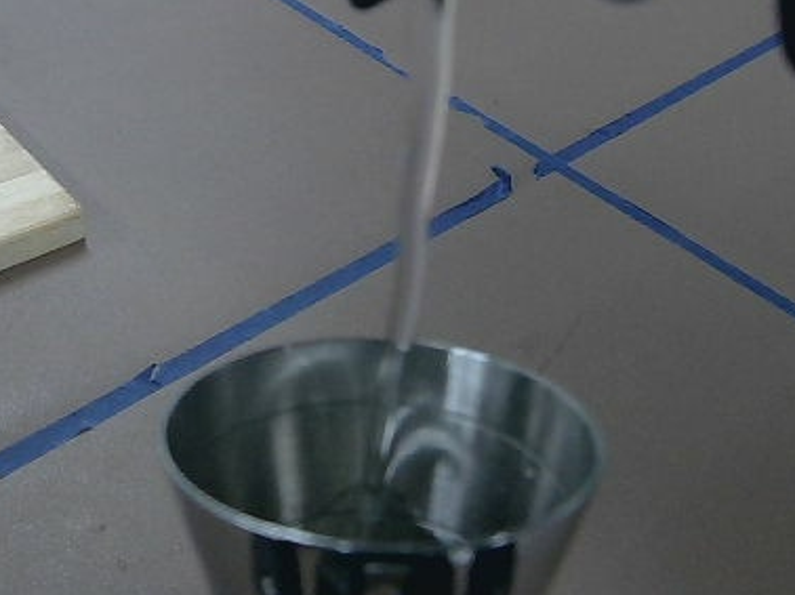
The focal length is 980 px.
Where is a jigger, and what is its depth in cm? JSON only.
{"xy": [381, 499], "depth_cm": 13.0}
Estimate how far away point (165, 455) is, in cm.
10.9
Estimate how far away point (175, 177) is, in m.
0.482
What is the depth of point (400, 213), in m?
0.470
